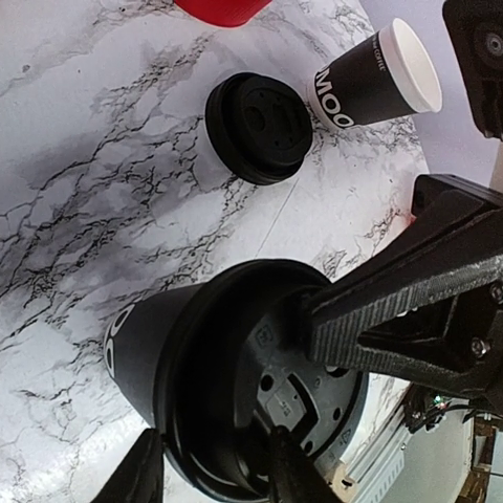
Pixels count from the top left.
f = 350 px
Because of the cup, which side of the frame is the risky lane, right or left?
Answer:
Right.
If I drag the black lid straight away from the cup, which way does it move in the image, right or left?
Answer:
Left.
